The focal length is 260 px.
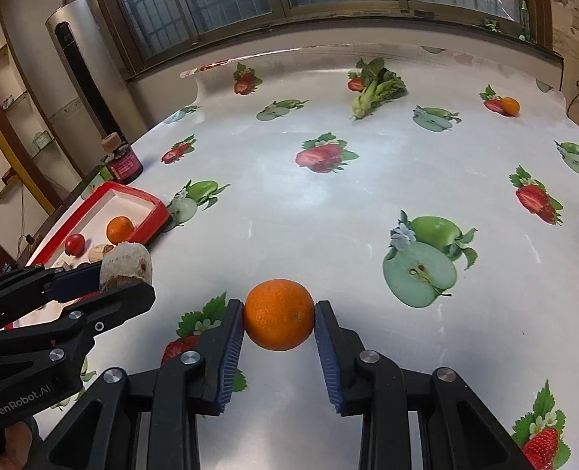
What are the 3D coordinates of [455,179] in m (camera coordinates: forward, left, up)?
(0.236, -0.177, 0.060)

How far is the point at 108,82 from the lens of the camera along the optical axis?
1.32 m

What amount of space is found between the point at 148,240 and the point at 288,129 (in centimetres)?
25.0

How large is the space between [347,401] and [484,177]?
0.921 ft

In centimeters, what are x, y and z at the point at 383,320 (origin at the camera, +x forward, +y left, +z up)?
(16.5, -6.5, -5.8)

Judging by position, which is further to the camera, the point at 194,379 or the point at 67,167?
the point at 67,167

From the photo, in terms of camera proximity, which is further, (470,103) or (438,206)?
(470,103)

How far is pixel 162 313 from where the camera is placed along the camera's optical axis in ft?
0.67

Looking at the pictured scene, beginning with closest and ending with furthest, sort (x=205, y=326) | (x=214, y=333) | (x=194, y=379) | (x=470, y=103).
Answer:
(x=194, y=379) → (x=214, y=333) → (x=205, y=326) → (x=470, y=103)

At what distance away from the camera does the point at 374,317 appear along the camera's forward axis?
169 mm

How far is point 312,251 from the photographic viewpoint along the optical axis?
216 mm

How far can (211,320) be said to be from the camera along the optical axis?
19.3 cm

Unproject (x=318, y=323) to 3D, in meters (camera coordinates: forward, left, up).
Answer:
(0.113, -0.013, -0.039)

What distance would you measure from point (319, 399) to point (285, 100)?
0.49 m

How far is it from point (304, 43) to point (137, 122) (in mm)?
1397

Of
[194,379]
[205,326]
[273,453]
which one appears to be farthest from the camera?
[205,326]

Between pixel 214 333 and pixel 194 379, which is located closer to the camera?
pixel 194 379

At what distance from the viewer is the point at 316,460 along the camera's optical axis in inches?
4.44

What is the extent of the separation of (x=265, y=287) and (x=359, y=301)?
8.7 cm

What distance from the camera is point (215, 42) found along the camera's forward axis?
120.2 centimetres

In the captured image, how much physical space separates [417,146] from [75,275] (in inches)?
14.10

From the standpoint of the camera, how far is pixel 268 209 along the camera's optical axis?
262mm

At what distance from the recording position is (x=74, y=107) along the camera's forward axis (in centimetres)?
141.1
